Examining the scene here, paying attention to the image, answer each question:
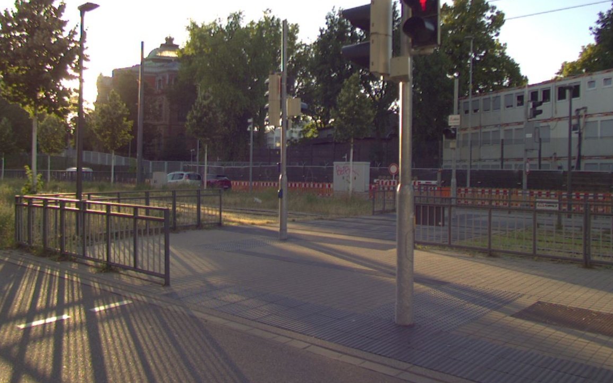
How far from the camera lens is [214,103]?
3036cm

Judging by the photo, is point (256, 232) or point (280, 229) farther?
point (280, 229)

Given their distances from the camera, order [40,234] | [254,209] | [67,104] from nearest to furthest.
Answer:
[40,234]
[67,104]
[254,209]

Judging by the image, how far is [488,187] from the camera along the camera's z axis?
35.5 meters

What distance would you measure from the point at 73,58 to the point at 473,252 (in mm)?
9736

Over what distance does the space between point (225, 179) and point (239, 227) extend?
28582 mm

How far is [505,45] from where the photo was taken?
63143 mm

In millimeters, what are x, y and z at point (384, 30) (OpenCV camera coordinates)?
(743, -1507, 5098)

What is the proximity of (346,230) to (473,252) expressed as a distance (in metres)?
4.55

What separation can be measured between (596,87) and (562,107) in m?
2.91

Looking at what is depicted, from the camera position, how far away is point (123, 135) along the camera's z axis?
36875mm

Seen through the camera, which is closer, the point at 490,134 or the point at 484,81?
the point at 490,134

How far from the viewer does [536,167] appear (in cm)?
4232

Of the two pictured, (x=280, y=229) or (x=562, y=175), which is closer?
(x=280, y=229)

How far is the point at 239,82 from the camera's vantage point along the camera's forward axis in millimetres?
65586

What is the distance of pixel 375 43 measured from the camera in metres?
5.03

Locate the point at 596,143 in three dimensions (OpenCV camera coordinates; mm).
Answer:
(19455, -3247, 37727)

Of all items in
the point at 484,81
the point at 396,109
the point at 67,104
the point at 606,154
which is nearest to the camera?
the point at 67,104

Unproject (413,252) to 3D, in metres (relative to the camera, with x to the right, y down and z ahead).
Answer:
(1.83, 1.03, 9.56)

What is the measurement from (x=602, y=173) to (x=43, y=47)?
30066 millimetres

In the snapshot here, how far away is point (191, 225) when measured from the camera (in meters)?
12.6

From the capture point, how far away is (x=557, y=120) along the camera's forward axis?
40336mm

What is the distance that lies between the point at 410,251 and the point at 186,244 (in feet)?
13.7
